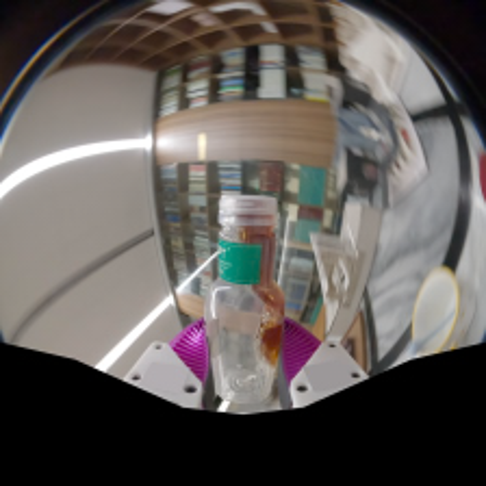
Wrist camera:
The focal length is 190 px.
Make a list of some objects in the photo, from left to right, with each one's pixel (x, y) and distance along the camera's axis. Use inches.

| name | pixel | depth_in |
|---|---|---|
| bookshelf | [192, 192] | 98.1 |
| book | [272, 174] | 78.7 |
| book | [304, 226] | 83.1 |
| book | [311, 189] | 75.1 |
| book | [311, 213] | 79.4 |

